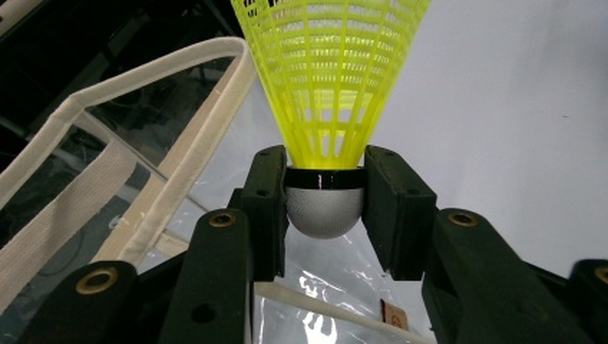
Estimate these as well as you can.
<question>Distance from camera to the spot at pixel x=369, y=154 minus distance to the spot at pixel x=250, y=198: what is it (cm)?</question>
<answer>2.5</answer>
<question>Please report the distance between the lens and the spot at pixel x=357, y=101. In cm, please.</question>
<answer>9.1</answer>
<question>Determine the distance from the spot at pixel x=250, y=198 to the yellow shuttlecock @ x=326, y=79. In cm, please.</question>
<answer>4.0</answer>
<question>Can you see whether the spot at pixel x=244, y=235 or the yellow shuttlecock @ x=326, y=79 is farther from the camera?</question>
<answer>yellow shuttlecock @ x=326, y=79</answer>
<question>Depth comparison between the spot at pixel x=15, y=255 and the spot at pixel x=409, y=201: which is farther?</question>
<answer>spot at pixel x=15, y=255</answer>
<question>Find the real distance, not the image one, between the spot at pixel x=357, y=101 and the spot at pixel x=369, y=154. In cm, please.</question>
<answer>2.0</answer>
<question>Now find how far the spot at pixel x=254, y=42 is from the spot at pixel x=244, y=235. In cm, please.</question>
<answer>5.6</answer>
